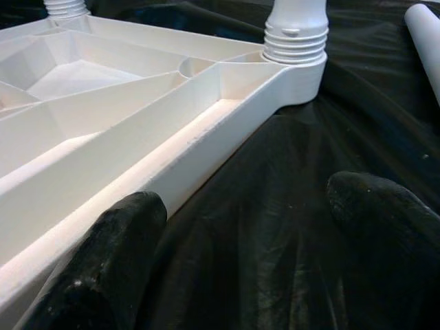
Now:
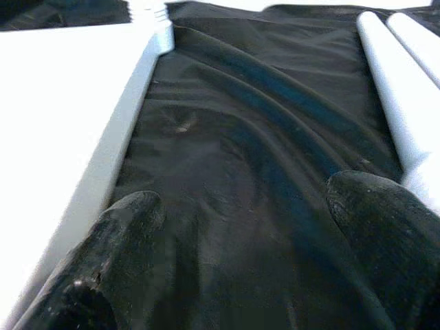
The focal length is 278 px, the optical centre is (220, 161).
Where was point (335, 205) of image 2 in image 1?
on the gripper
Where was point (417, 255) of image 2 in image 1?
on the gripper
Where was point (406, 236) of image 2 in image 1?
on the gripper
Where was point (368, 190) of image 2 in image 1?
on the gripper
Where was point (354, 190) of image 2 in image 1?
on the gripper
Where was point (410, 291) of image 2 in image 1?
on the gripper
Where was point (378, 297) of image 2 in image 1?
on the gripper
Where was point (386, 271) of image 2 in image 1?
on the gripper
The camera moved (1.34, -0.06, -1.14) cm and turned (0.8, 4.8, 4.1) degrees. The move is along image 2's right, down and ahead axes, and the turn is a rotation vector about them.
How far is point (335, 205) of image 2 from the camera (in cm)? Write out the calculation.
Match in image 1: it moves with the camera, so can't triangulate
Depth ≈ 9.7 cm
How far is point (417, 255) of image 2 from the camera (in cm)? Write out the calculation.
Match in image 1: it moves with the camera, so can't triangulate
Depth ≈ 6.0 cm
